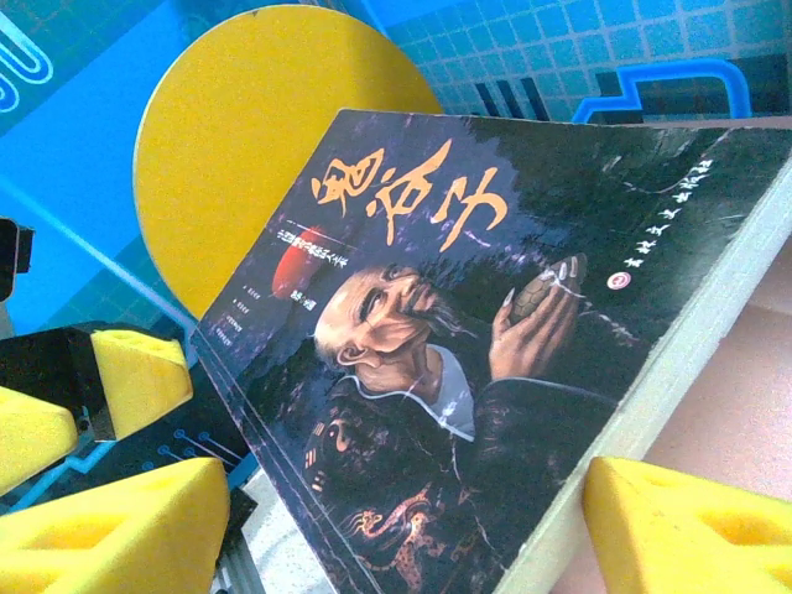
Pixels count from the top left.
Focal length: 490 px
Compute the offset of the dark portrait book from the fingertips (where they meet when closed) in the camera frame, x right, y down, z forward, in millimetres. 19, -33, 36
